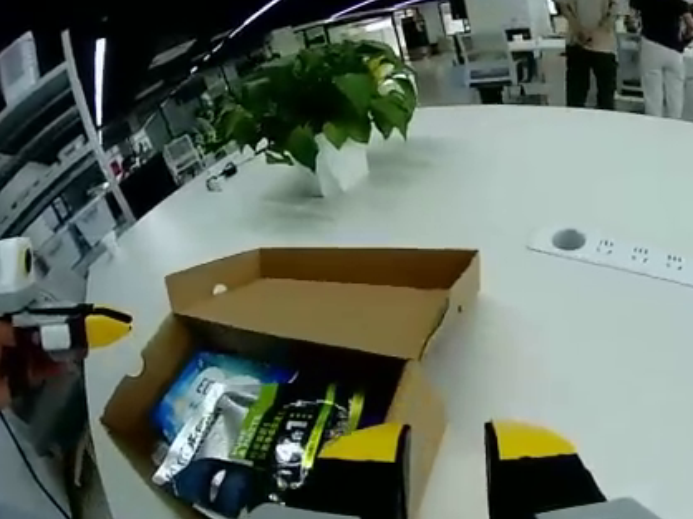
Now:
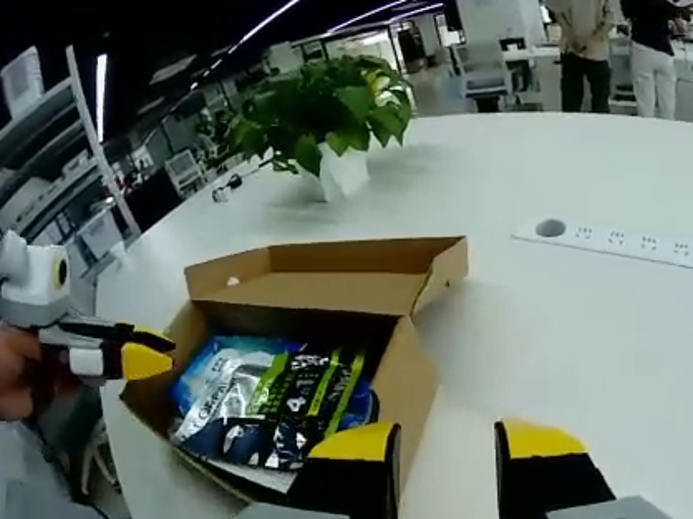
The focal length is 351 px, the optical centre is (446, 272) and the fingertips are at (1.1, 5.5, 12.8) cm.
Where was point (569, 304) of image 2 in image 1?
[590, 330]
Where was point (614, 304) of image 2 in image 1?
[638, 331]
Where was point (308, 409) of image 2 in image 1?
[301, 459]
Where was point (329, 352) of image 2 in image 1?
[323, 387]
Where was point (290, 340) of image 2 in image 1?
[280, 367]
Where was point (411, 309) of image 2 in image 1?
[421, 351]
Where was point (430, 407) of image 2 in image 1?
[439, 443]
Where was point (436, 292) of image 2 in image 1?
[447, 322]
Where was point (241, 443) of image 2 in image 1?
[228, 492]
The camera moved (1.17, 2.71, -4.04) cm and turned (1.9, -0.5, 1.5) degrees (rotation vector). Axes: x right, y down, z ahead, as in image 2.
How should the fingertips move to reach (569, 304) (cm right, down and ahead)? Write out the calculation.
Same point in image 1: (590, 330)
Lens distortion: too large to triangulate
Depth by eye ~ 32.8 cm
Right of the camera ~ 12.1 cm
Down from the camera ~ 3.1 cm
Offset = (right, down, depth) - fingertips = (12.1, 3.1, 32.8) - (1.1, 5.5, 12.8) = (11.0, -2.4, 20.0) cm
Between the fingers? no
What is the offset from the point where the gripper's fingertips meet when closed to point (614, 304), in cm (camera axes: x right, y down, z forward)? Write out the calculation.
Same point in image 1: (638, 331)
Lens distortion: too large to triangulate
Depth by eye ~ 31.2 cm
Right of the camera ~ 16.3 cm
Down from the camera ~ 3.1 cm
Offset = (right, down, depth) - fingertips = (16.3, 3.1, 31.2) - (1.1, 5.5, 12.8) = (15.2, -2.4, 18.4) cm
Between the fingers? no
